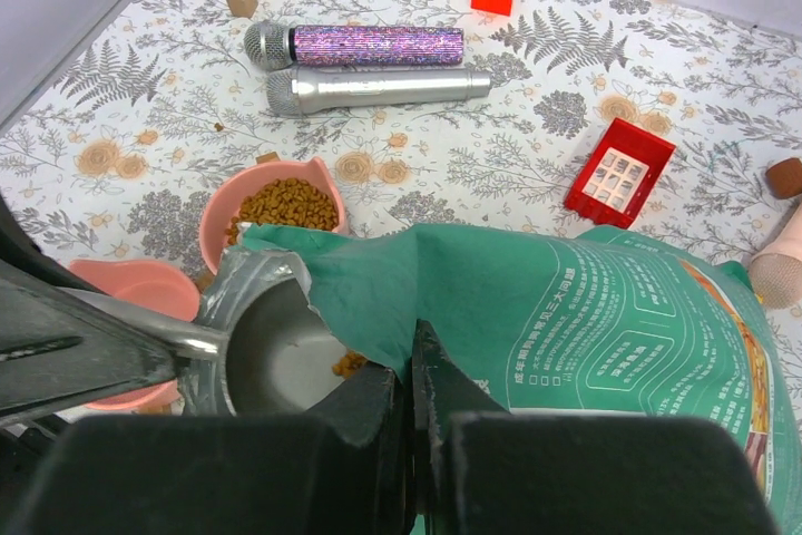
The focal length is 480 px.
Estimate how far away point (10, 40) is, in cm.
57.2
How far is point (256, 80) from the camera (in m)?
0.547
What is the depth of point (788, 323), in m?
0.426
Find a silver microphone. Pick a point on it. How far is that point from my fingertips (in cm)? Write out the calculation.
Where the fingertips would meet: at (410, 332), depth ≈ 14.9 cm
Silver microphone: at (305, 89), depth ≈ 48.8 cm
Forward = object depth - fingertip depth = 48.8 - 14.9 = 33.9 cm
Right of the fingertips ≈ -10.9 cm
Down from the fingertips ≈ -20.4 cm
Straight-line distance = √(forward² + right² + down²) = √(33.9² + (-10.9)² + (-20.4)²) = 41.0 cm
